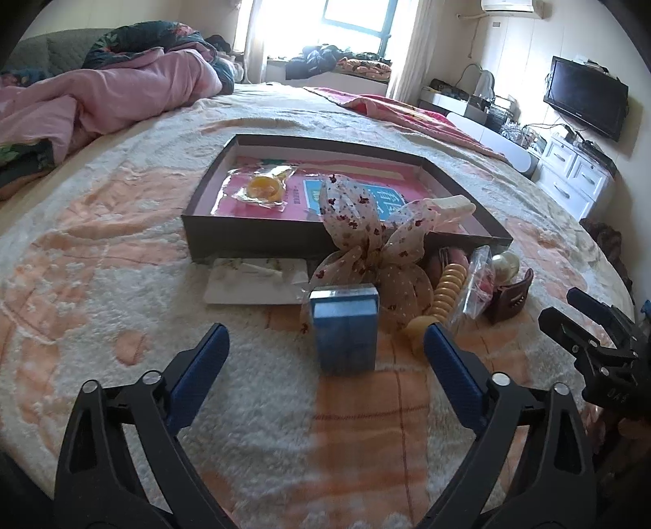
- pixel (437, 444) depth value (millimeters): 97
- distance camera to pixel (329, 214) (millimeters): 141
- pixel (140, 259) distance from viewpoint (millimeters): 158
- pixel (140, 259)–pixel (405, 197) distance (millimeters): 300
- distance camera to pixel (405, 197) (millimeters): 308
